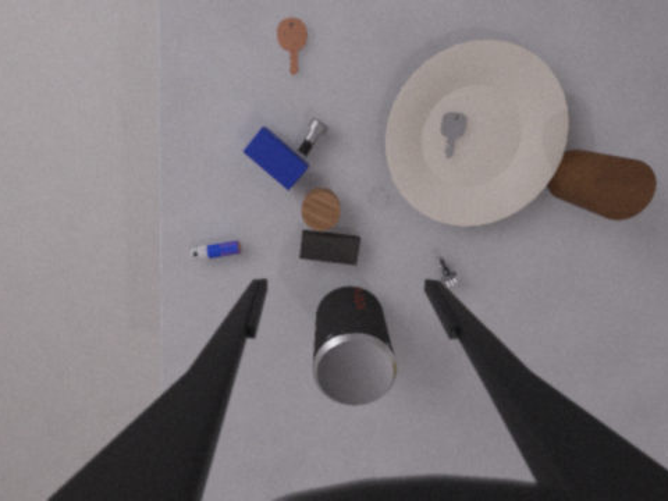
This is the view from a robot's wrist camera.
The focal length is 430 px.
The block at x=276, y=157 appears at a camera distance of 40.1 cm.
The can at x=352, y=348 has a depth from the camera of 36.8 cm.
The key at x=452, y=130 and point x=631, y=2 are 18.1 cm apart.
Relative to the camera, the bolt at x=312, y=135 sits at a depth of 40.4 cm.
